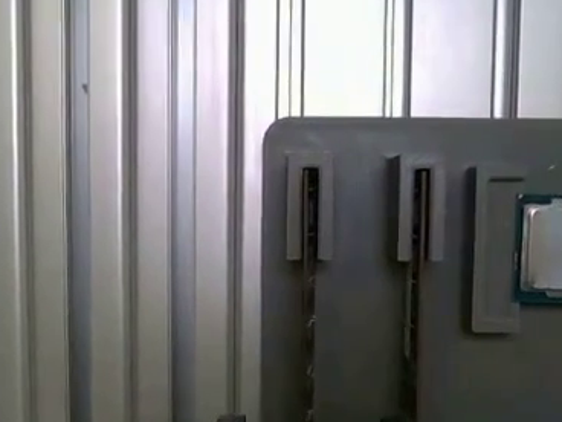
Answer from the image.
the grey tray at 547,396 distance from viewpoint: 216 mm.
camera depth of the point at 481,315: 207 mm.
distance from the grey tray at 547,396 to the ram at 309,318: 92 mm.
